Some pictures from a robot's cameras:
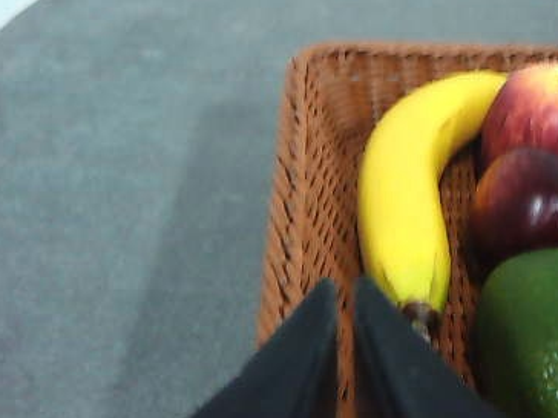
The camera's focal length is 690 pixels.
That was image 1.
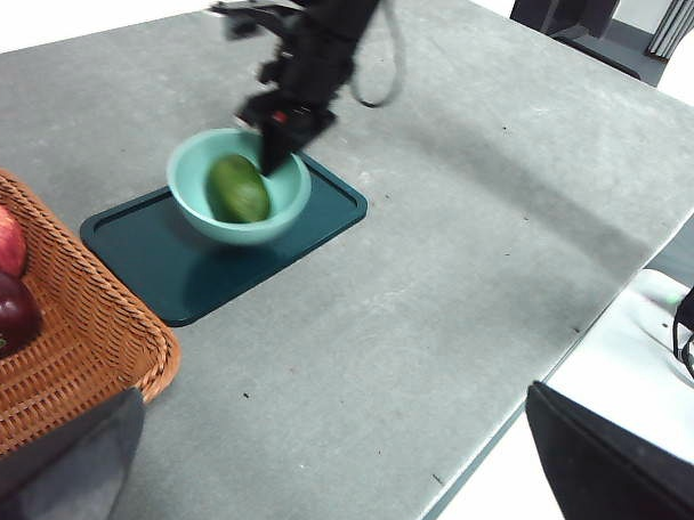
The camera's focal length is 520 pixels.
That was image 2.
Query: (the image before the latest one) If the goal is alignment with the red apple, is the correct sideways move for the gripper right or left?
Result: Right.
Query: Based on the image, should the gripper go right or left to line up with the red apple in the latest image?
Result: Left.
